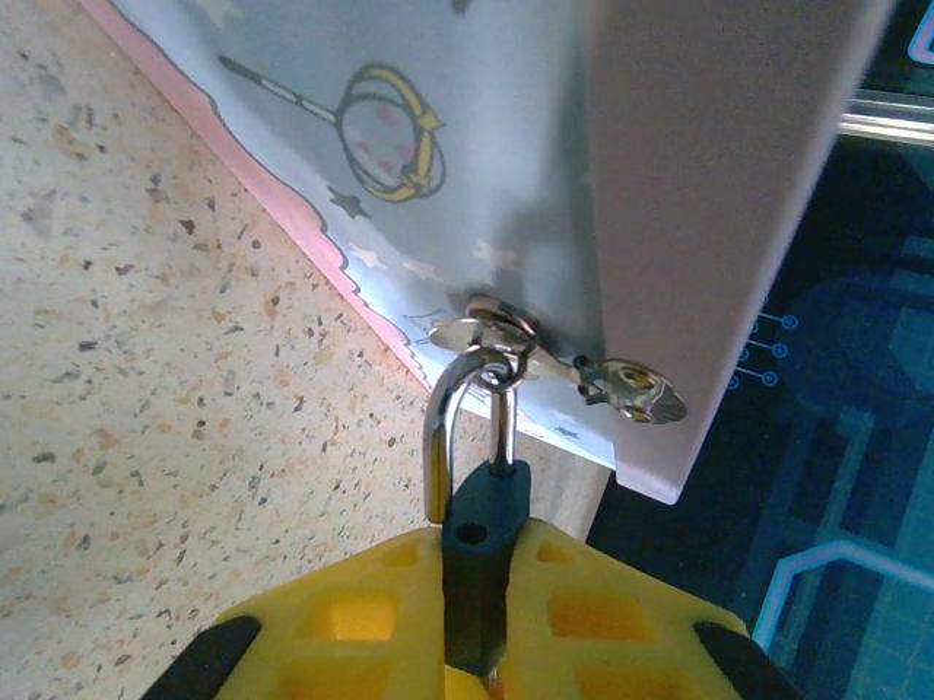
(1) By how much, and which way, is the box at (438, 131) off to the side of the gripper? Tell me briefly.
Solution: It's 0.4 cm left.
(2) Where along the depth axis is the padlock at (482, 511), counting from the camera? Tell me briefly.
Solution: It's about 8.5 cm away.
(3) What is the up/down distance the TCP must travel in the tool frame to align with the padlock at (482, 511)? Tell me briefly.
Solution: Just 1.3 cm up.
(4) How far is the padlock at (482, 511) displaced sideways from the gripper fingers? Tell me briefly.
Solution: Something like 0.1 cm right.
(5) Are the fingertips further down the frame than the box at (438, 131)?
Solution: Yes.
